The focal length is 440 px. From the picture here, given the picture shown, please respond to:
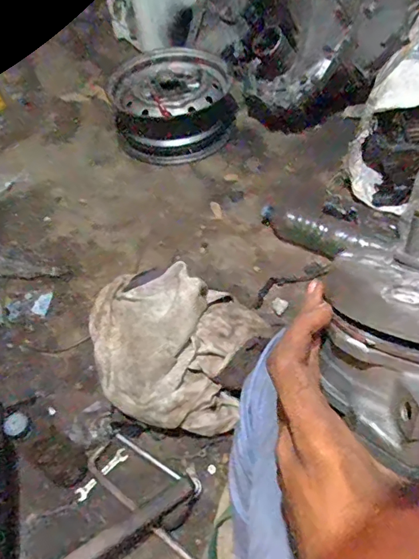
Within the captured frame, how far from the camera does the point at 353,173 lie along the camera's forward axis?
42.36 inches

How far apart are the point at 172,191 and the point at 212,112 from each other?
237 millimetres

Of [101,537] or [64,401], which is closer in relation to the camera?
[101,537]

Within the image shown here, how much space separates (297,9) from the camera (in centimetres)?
105.7

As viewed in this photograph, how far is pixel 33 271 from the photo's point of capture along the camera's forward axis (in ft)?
3.377

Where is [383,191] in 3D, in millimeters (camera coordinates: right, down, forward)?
(412, -209, 1047)

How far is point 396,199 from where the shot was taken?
1.033 meters

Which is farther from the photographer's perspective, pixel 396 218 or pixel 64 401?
pixel 396 218

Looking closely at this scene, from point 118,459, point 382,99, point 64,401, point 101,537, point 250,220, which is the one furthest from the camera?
point 250,220

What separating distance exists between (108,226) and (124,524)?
2.265 feet

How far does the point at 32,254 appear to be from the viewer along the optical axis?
105.1 centimetres

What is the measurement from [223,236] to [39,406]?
21.80 inches

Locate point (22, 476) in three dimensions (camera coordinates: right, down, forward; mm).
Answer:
(-310, 327, 733)

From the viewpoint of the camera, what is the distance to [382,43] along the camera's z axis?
1.156m

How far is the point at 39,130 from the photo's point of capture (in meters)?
1.375

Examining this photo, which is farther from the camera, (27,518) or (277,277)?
(277,277)

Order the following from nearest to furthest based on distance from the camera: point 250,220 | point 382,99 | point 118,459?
point 118,459 → point 382,99 → point 250,220

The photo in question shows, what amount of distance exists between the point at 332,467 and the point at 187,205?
39.18 inches

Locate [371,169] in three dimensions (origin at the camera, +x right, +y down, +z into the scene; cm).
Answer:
(38.3, -25.9, 104.7)

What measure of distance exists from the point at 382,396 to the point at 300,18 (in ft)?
3.573

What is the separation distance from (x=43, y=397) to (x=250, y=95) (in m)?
0.965

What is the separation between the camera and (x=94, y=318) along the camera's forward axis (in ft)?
2.988

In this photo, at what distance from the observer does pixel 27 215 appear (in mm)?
1129
